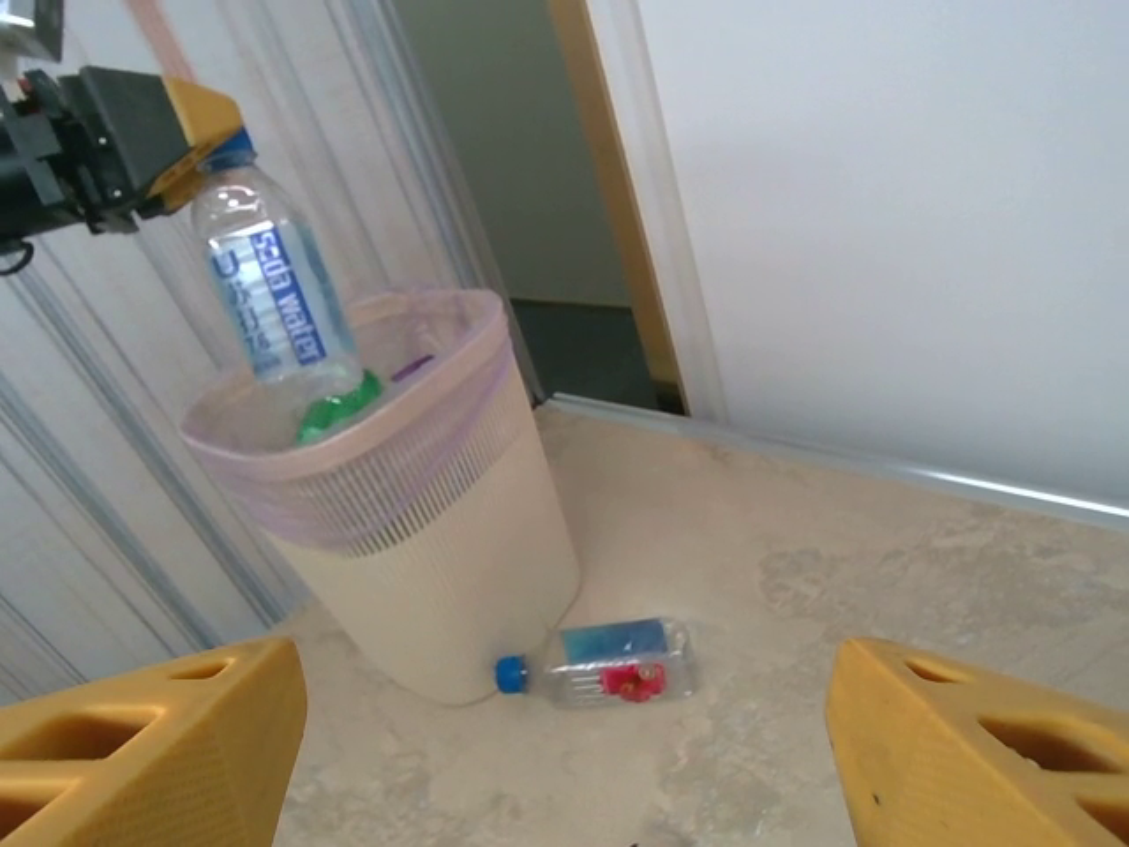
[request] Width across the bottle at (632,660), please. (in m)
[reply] 0.063 m.
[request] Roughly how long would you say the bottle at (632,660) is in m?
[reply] 0.164 m.
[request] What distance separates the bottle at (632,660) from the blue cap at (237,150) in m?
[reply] 0.447 m.
